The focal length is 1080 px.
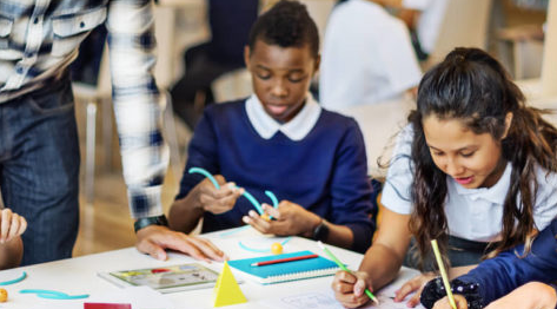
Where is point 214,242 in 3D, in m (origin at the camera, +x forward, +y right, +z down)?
(2.25, -0.13, 0.18)

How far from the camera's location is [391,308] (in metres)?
1.90

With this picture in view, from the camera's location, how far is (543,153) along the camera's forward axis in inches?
83.9

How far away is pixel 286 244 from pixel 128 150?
1.30 feet

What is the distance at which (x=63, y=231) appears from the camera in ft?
8.13

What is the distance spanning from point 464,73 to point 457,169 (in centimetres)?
18

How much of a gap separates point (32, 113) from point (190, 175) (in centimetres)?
43

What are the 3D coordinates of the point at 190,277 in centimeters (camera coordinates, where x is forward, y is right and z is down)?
(198, -16, 22)

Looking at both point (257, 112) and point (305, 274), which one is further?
point (257, 112)

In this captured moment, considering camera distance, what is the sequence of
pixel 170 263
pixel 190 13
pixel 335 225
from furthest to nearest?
pixel 190 13, pixel 335 225, pixel 170 263

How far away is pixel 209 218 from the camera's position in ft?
8.79

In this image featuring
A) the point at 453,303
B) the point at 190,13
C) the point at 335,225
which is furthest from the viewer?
the point at 190,13

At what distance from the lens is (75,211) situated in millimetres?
2515

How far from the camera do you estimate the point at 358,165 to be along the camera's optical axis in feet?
8.50

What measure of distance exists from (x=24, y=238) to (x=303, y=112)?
716mm

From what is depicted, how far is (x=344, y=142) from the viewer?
2.59 m

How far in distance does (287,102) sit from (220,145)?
0.21m

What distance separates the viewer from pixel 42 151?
2414mm

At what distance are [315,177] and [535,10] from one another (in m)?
6.06

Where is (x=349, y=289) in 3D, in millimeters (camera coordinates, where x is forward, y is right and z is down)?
(1891, 122, 234)

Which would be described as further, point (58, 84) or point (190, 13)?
point (190, 13)

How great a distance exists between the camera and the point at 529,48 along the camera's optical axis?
5.47 metres

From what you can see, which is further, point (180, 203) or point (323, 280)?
point (180, 203)
